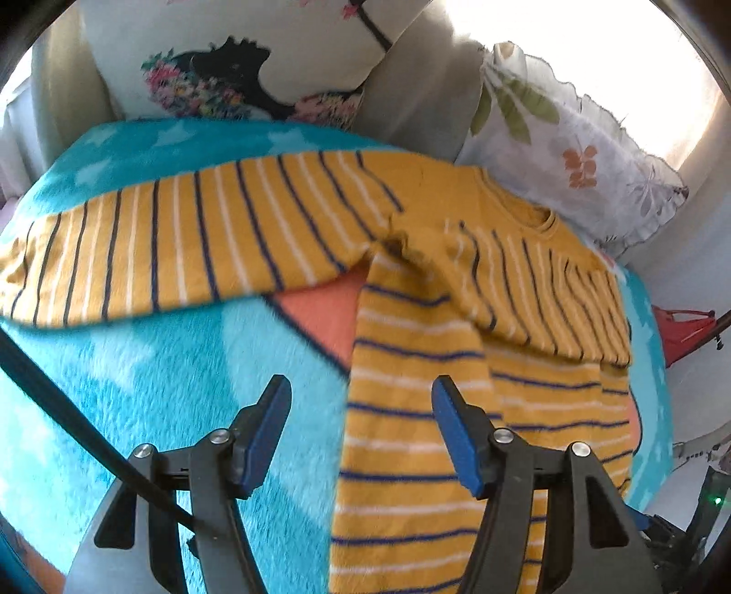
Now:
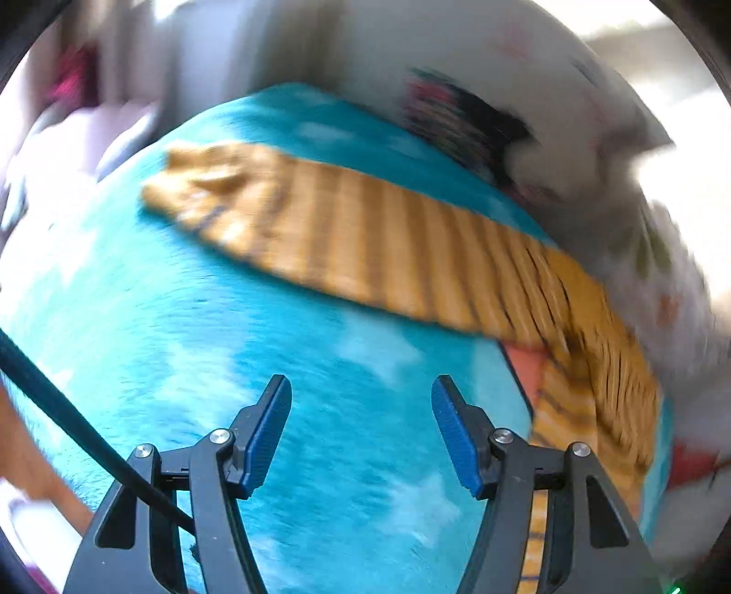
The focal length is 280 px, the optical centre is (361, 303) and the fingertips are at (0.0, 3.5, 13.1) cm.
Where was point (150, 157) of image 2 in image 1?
out of view
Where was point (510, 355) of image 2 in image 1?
[289, 308]
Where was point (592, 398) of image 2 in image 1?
[460, 319]
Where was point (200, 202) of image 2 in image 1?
[7, 294]
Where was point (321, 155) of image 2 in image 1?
[90, 194]
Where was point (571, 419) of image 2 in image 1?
[432, 363]
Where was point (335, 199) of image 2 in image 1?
[85, 234]
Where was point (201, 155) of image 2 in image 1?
[10, 252]
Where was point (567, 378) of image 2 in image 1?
[416, 304]
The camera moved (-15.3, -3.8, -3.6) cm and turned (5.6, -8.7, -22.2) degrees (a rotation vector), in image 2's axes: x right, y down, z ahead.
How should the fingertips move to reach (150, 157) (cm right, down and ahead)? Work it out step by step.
Match in image 1: out of view, so can't triangulate
Depth by eye ≈ 18.1 cm
Right of the camera ≈ -20.0 cm
Down from the camera ≈ -13.8 cm
Offset = (right, down, depth) - fingertips = (-20.0, -13.8, 18.1) - (0.0, 3.5, 13.1) = (-20.0, -17.3, 5.0) cm
Would the fingertips close on that exact spot? no
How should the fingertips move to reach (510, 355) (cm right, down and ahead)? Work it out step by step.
Match in image 1: (289, 308)
Lens distortion: too large to triangulate
Depth by eye ≈ 21.9 cm
Right of the camera ≈ 13.2 cm
Down from the camera ≈ 4.6 cm
Offset = (right, down, depth) - fingertips = (13.2, 4.6, 21.9) - (0.0, 3.5, 13.1) = (13.2, 1.1, 8.8) cm
Would the fingertips close on that exact spot? no
